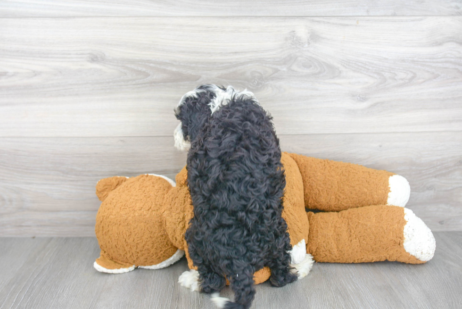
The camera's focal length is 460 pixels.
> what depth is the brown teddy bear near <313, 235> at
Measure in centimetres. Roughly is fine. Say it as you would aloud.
seventy-six centimetres
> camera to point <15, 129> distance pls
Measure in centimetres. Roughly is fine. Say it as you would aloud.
eighty-five centimetres
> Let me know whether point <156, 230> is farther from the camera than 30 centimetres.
yes
